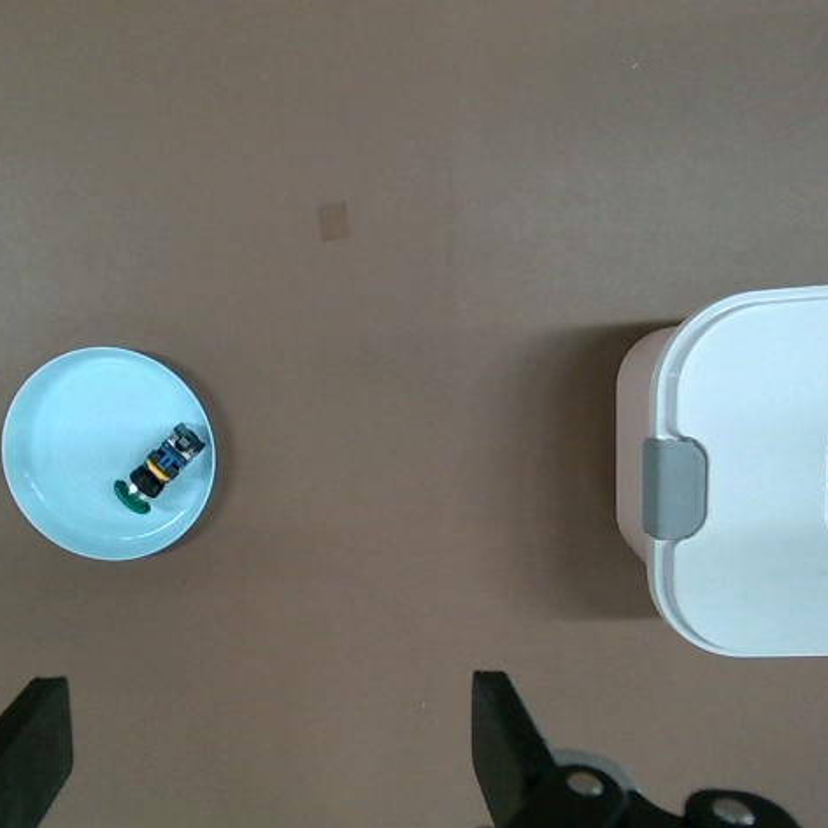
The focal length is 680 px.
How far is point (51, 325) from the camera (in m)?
0.582
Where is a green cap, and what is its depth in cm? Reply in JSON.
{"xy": [165, 467], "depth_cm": 55.6}
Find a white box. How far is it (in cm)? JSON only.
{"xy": [778, 474], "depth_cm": 41.6}
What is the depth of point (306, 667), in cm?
61.5
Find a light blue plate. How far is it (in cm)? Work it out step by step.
Pixel: (60, 474)
Edge pixels: (2, 454), (216, 454)
Span in the image = 216 - 2 = 214 px
Actual span ≈ 18.5 cm
Distance from the camera = focal length × actual span / span in the image = 680 × 18.5 / 214 = 58.8 cm
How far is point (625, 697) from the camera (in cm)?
60.5
